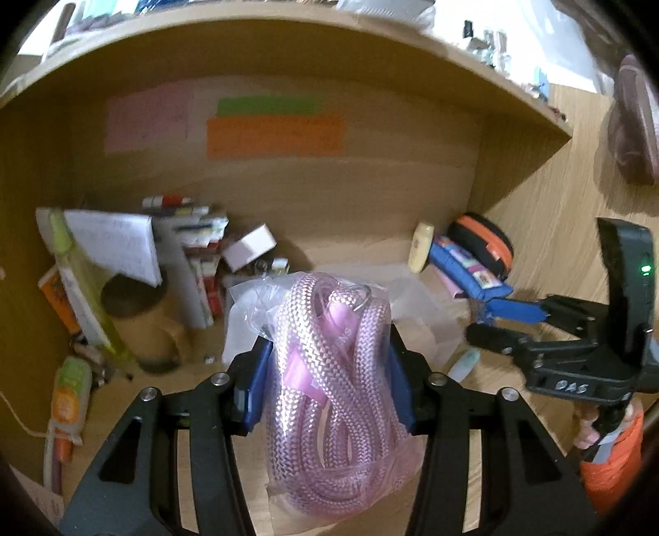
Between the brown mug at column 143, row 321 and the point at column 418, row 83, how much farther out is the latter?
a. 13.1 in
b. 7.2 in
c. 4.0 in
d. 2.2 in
d.
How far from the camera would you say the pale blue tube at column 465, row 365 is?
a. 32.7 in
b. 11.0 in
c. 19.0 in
b.
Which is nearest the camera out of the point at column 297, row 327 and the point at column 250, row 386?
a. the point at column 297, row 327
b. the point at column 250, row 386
b.
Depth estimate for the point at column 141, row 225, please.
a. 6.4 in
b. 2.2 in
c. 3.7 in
a.
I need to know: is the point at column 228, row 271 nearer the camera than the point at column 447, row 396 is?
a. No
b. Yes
a.
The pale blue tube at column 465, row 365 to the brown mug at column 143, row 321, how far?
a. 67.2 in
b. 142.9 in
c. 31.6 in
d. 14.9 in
d.
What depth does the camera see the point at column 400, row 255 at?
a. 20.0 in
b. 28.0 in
a.
